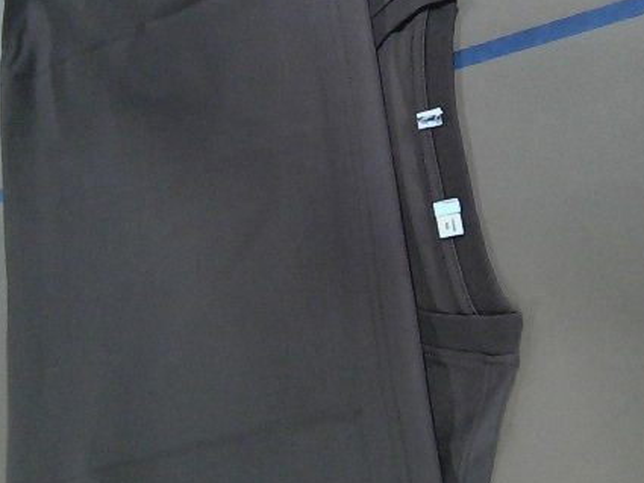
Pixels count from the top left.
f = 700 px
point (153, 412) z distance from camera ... 0.429 m
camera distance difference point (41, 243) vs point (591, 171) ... 0.184 m
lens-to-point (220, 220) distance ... 0.422 m
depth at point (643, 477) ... 0.290 m
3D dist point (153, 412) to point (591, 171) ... 0.284 m
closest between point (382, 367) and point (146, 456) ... Point (382, 367)
